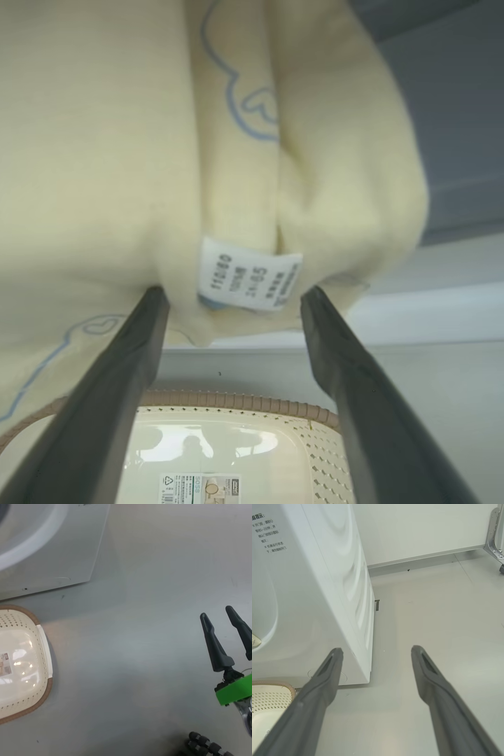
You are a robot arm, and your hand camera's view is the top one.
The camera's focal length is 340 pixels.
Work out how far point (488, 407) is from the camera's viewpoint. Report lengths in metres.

0.430

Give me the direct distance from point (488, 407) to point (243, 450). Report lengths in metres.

0.320

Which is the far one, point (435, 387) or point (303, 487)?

point (435, 387)

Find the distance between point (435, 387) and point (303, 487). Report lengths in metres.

0.233

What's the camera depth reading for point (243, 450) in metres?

0.308

